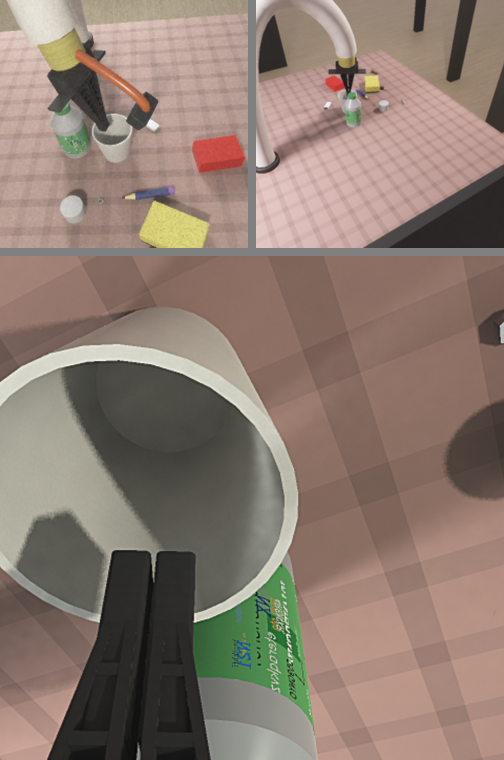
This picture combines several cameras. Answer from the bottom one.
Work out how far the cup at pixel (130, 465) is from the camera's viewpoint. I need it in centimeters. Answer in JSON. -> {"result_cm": 17.9}
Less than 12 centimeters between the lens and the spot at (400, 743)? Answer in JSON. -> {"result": false}
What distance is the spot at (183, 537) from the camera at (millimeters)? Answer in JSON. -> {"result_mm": 157}
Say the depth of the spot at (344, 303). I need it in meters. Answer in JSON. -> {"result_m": 0.167}
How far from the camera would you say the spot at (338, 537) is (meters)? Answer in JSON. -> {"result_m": 0.218}
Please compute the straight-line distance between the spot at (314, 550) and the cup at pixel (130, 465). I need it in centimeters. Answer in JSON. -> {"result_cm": 8.6}
